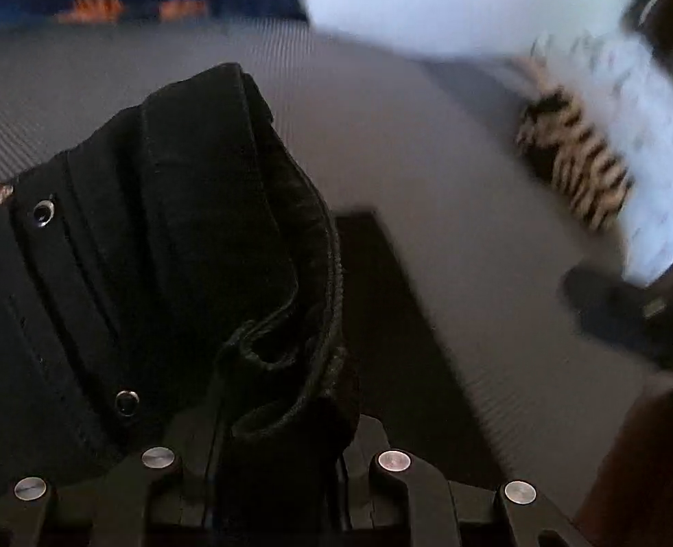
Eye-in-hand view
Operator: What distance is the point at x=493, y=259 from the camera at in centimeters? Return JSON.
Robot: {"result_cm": 34.8}
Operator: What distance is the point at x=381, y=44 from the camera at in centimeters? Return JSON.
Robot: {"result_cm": 62.6}
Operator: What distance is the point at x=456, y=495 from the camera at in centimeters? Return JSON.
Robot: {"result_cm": 7.2}
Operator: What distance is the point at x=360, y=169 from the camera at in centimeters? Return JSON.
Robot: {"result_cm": 34.1}
